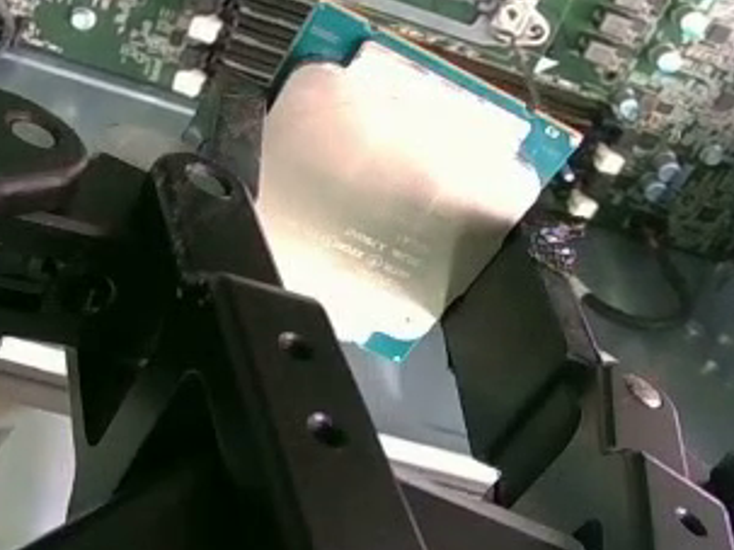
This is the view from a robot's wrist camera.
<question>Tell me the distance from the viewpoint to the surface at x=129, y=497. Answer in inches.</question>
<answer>Roughly 3.0 inches</answer>
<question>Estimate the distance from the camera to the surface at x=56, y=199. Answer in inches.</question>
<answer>Roughly 4.0 inches</answer>
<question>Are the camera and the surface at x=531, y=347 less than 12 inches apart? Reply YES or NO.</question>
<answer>YES</answer>
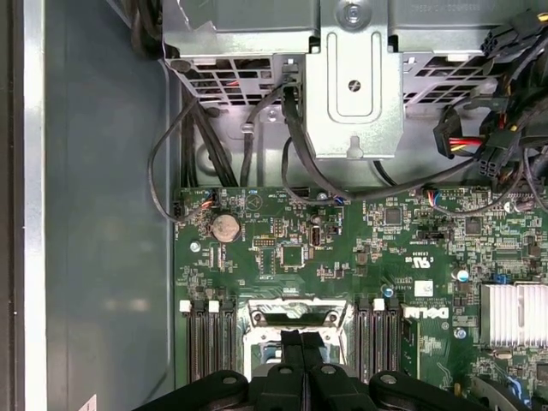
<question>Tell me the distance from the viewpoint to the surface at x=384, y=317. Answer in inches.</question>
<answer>Roughly 9.6 inches</answer>
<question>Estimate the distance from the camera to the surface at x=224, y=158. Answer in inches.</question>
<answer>Roughly 10.3 inches</answer>
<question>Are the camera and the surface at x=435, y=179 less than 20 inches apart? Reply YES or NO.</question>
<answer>YES</answer>
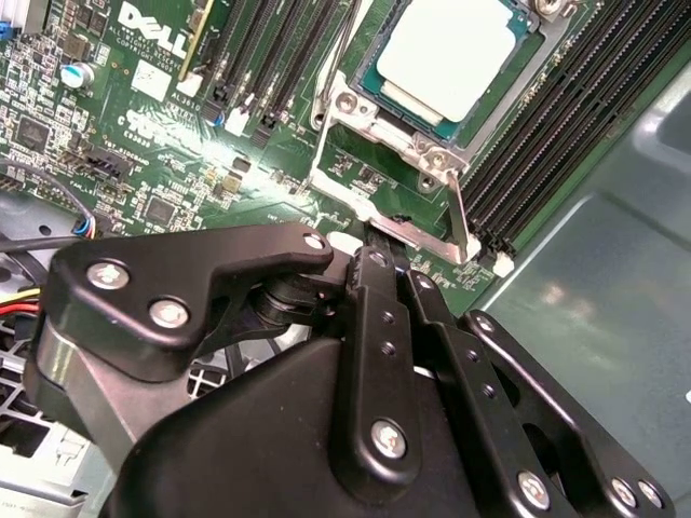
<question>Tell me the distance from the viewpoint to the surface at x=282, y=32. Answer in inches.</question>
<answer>Roughly 6.4 inches</answer>
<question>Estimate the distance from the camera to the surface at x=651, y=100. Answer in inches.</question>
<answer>Roughly 7.1 inches</answer>
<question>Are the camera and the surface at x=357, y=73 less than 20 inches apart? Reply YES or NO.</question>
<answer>YES</answer>
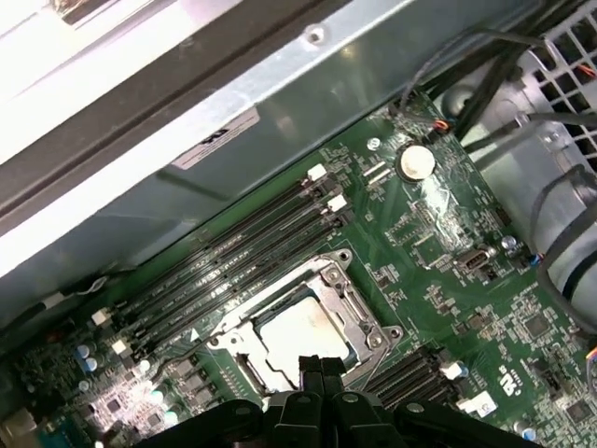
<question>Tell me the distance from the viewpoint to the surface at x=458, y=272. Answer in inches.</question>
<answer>Roughly 8.7 inches</answer>
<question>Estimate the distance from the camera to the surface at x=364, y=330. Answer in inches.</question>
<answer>Roughly 8.6 inches</answer>
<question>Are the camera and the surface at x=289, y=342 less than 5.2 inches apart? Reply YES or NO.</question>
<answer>NO</answer>
